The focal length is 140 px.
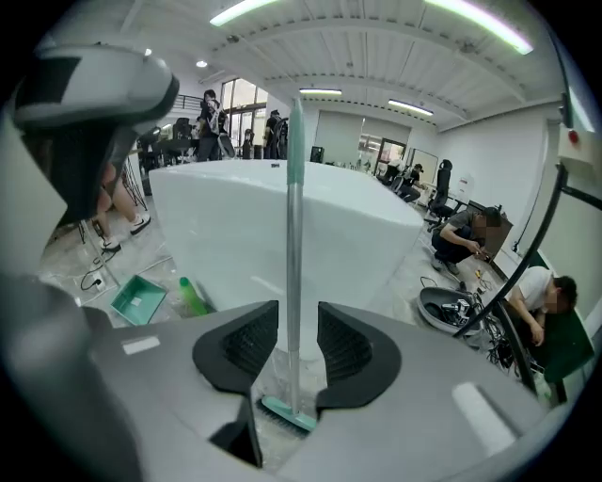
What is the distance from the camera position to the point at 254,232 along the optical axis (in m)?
0.213

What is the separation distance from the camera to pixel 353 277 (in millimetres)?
184

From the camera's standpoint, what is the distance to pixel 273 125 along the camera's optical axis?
2387 mm

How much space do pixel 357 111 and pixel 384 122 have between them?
3.177 ft

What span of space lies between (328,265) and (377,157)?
18.240ft

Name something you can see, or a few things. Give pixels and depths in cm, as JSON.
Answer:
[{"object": "handle", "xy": [293, 208], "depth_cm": 13.4}]

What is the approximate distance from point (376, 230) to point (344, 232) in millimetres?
36

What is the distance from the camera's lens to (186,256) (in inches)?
16.03

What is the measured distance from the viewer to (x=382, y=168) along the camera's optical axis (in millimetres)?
4271

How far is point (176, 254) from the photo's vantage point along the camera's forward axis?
1.522 feet

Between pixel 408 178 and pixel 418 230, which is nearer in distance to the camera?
pixel 418 230

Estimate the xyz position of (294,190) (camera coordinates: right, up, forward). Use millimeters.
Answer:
(-6, 46, 132)

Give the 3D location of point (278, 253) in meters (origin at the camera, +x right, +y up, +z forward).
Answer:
(-0.033, -0.023, 0.209)

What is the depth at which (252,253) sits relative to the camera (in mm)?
238

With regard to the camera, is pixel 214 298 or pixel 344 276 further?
pixel 214 298

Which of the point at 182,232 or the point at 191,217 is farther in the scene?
the point at 182,232

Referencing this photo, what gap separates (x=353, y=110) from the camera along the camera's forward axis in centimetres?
367.0

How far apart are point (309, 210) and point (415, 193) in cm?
397.3
